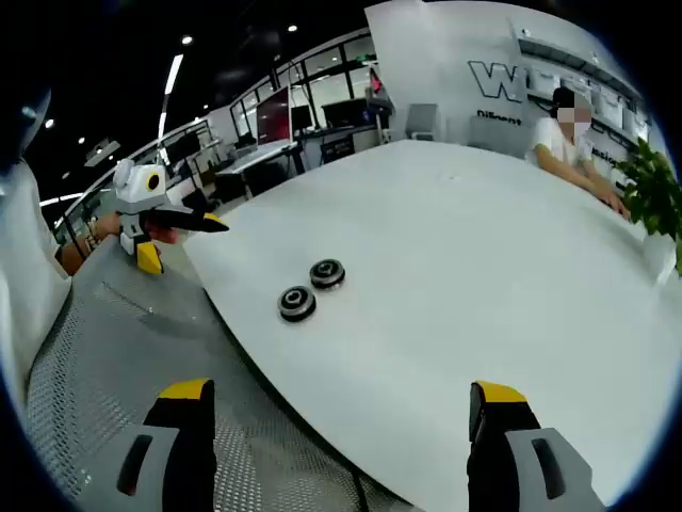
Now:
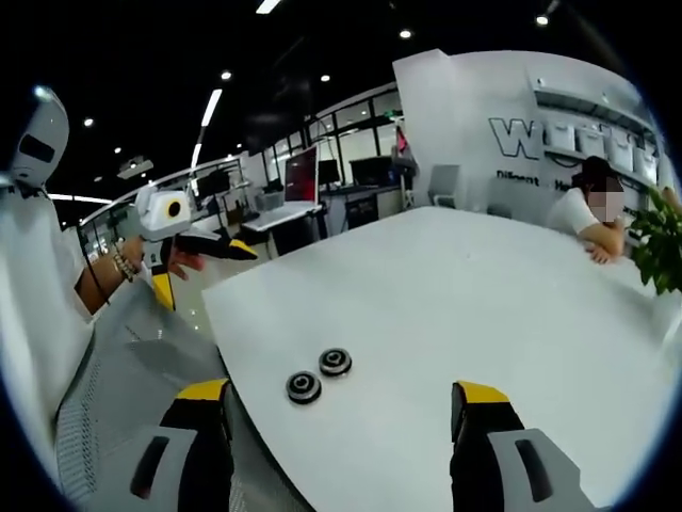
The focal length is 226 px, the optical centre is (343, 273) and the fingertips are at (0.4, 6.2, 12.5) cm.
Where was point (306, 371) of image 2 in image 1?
[297, 286]
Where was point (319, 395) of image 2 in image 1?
[313, 309]
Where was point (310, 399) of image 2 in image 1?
[304, 314]
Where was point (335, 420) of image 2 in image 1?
[332, 337]
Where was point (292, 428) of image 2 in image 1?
[287, 349]
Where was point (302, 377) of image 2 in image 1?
[294, 291]
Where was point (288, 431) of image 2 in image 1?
[283, 354]
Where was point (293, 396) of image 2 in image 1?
[285, 313]
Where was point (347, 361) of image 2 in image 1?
[340, 270]
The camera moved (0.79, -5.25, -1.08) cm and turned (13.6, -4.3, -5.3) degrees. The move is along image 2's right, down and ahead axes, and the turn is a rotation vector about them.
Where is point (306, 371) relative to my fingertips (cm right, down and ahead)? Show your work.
Same point in image 1: (297, 286)
Lens distortion: too large to triangulate
Estimated depth ≈ 26.1 cm
Right of the camera ≈ -4.6 cm
Down from the camera ≈ 12.2 cm
Offset = (right, down, depth) − fingertips = (-4.6, 12.2, 26.1) − (0.4, 6.2, 12.5) = (-5.0, 6.0, 13.6) cm
Between the fingers? no
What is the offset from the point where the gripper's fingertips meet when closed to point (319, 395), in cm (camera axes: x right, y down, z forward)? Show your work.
Same point in image 1: (313, 309)
Lens distortion: too large to triangulate
Estimated depth ≈ 24.2 cm
Right of the camera ≈ -2.9 cm
Down from the camera ≈ 14.5 cm
Offset = (right, down, depth) − fingertips = (-2.9, 14.5, 24.2) − (0.4, 6.2, 12.5) = (-3.3, 8.3, 11.7) cm
Between the fingers? no
